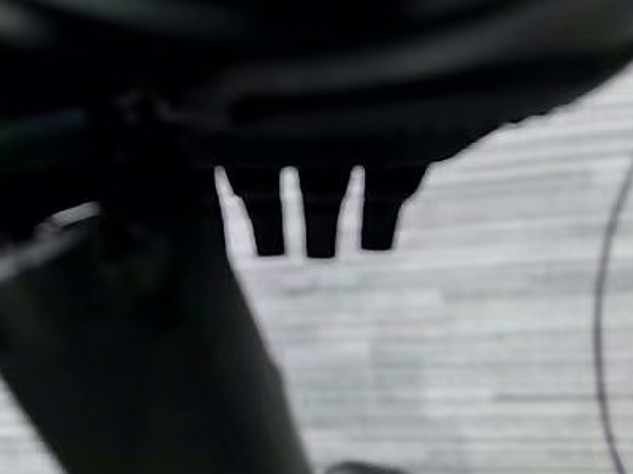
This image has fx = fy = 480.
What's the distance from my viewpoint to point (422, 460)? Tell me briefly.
58.8 cm.
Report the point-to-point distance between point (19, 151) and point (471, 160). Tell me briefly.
Approximately 66.6 cm.
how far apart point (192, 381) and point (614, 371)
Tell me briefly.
Roughly 64.6 cm.
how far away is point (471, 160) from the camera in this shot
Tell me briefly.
67.5 cm or so.
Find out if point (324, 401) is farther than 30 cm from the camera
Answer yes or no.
Yes
